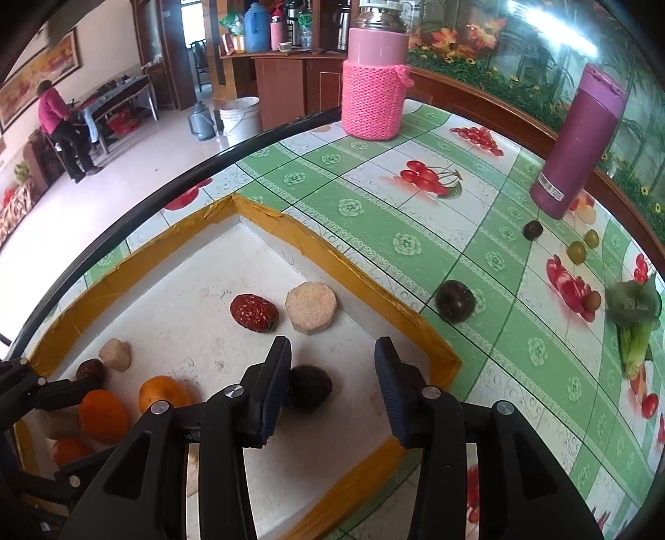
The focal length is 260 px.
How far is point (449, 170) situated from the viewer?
0.843ft

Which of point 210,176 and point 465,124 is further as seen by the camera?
point 465,124

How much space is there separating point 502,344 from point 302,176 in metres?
0.226

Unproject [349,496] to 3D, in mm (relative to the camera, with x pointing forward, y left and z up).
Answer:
(72, -8, -86)

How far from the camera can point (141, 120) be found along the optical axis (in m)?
2.393

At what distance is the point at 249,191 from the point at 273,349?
6.66 inches

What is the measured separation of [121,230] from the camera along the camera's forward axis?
0.189 metres

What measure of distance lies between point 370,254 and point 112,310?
202 mm

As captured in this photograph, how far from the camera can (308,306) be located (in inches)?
5.53

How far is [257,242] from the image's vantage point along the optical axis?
0.599 ft

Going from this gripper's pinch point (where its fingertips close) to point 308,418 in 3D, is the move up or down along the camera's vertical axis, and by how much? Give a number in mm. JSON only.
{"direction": "down", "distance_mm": 38}

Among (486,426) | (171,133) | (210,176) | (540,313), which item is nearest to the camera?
(486,426)

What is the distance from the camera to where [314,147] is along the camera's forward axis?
0.881 feet

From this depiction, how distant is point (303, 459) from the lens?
108 millimetres

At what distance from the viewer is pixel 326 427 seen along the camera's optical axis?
0.118 meters

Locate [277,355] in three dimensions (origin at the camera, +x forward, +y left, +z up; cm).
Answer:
(10.1, 2.2, -3.2)

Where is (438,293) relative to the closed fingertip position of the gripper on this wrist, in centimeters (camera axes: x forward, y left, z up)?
(2.7, -6.9, 2.6)

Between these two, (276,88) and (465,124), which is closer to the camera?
(465,124)

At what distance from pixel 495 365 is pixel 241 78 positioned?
2.106 m

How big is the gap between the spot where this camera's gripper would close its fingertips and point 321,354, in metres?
0.015

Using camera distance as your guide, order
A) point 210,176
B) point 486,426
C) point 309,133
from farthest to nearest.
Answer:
point 309,133, point 210,176, point 486,426

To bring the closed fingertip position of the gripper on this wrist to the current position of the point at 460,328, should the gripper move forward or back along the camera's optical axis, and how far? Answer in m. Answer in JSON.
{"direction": "forward", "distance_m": 0.023}

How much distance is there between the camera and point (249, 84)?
4.759 ft

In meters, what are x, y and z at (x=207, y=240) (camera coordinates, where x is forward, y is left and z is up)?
(0.180, 0.095, 0.028)

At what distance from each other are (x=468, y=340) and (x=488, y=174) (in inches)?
9.31

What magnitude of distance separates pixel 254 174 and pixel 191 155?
198.0cm

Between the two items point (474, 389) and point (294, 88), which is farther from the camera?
point (294, 88)
